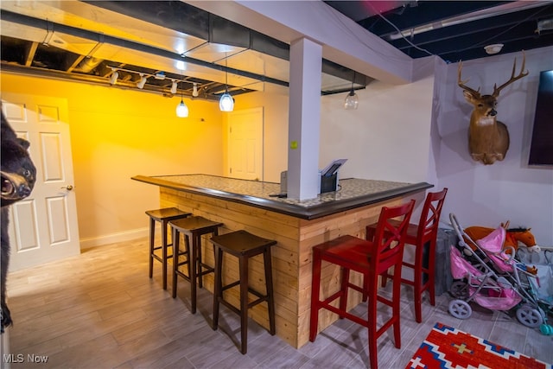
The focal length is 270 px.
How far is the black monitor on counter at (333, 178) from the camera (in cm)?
241.2
